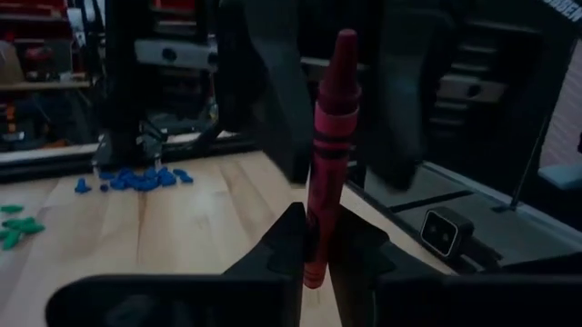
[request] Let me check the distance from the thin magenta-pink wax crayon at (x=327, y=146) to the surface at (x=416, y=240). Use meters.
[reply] Roughly 0.367 meters.
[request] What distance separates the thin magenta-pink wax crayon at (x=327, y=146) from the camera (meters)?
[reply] 0.069 meters or so.
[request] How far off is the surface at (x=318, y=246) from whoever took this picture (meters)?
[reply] It's about 0.089 meters away.
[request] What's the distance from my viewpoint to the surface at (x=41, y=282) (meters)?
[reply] That's 0.312 meters.
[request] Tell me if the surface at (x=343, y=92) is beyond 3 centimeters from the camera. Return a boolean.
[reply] true
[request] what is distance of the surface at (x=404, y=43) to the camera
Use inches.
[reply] Approximately 4.5 inches.
